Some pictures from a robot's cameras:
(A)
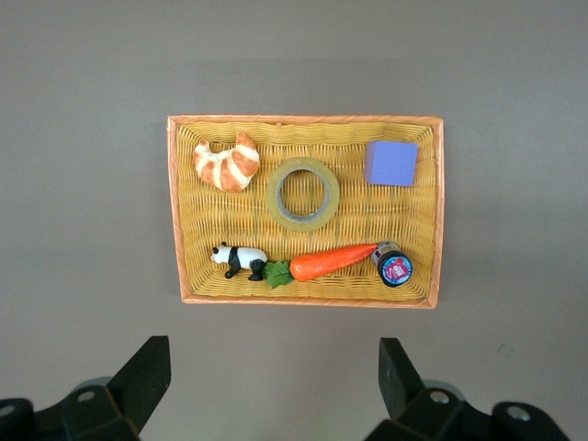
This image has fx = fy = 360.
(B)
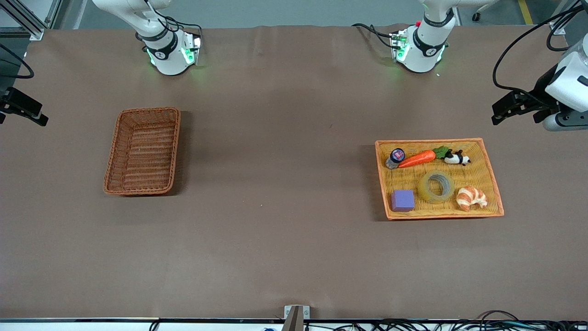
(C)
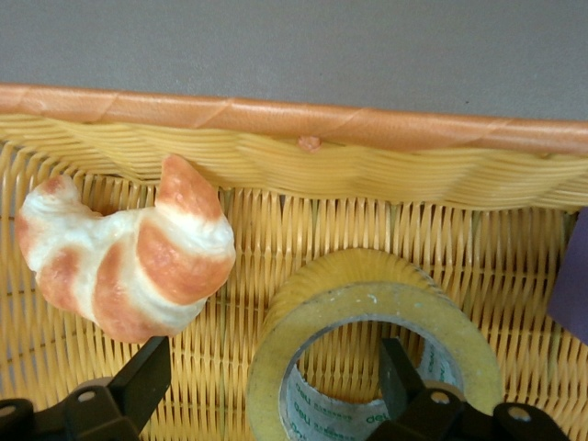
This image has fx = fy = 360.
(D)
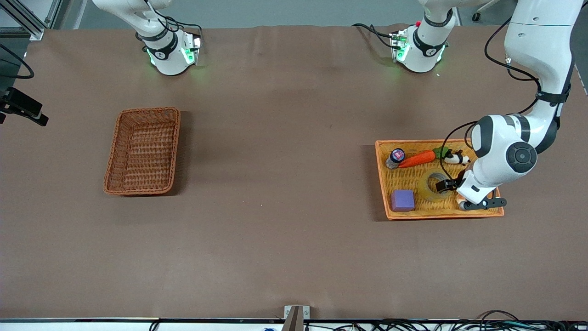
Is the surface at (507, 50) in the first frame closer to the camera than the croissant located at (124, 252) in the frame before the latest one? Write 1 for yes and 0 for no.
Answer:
0
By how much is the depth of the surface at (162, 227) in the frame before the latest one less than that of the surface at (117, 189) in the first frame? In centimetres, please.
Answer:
44.4cm
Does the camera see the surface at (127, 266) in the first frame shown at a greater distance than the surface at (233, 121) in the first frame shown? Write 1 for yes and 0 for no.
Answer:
1
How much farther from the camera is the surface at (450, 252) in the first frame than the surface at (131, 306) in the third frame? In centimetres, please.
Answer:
43.9cm
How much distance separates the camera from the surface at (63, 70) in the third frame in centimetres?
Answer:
18.6cm
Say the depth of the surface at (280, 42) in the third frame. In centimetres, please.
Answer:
17.7cm
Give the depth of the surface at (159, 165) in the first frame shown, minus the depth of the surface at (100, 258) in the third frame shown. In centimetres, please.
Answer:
42.9cm
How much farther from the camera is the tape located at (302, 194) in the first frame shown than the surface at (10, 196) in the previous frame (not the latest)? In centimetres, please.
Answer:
41.6cm
